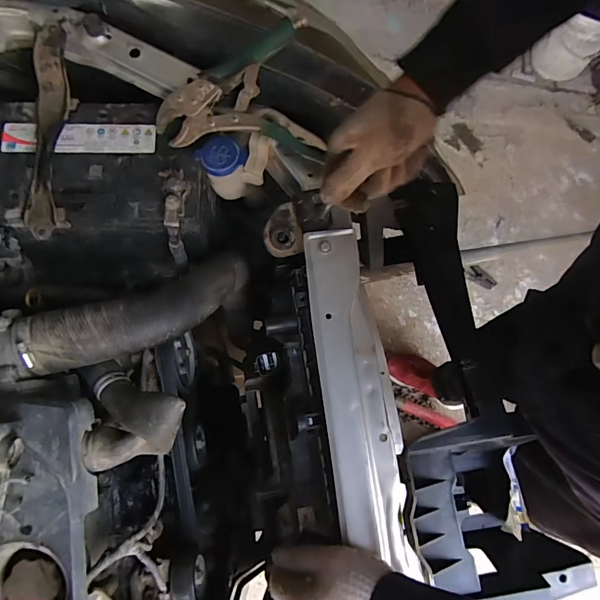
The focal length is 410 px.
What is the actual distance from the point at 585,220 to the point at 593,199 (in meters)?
0.130

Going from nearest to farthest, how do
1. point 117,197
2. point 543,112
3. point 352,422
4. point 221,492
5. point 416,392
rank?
point 352,422, point 117,197, point 221,492, point 416,392, point 543,112

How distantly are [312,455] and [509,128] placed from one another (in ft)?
5.410

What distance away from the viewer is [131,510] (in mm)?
512

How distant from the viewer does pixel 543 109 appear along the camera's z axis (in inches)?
67.29

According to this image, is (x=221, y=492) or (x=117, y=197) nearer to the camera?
(x=117, y=197)

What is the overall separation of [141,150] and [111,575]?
0.514 metres

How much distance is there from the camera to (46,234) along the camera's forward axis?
48.9 centimetres

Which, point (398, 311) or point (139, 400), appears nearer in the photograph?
point (139, 400)

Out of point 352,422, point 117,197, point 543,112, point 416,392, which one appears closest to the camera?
point 352,422

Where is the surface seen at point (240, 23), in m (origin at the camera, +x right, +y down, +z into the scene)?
(-0.076, -0.341, 0.535)

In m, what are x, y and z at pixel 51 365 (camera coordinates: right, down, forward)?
(-0.294, 0.080, 0.470)

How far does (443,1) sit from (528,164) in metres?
0.893

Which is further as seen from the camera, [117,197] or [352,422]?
[117,197]

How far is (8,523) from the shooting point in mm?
394

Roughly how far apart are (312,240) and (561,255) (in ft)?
4.420

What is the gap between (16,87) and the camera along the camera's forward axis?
2.178 ft

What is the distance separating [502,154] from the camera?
166.0 centimetres

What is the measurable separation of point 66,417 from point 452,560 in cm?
47.0

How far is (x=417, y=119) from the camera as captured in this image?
402 millimetres

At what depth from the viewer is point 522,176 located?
1.630 meters

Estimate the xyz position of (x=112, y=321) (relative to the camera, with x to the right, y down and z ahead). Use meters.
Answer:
(-0.220, 0.027, 0.472)

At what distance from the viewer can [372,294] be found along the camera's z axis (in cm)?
146.5
